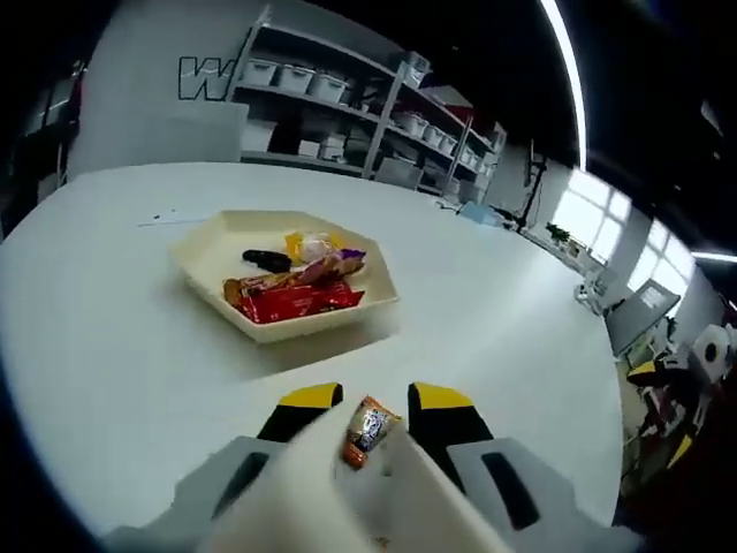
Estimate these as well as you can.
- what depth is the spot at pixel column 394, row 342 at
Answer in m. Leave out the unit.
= 0.195
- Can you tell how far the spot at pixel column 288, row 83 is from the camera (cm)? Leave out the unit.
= 137.7
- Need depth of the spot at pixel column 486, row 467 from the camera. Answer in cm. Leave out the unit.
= 4.7
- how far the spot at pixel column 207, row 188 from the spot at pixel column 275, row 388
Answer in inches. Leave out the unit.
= 18.6
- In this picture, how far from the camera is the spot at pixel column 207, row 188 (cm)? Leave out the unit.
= 39.9
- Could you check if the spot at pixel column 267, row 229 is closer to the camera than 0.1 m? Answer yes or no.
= no
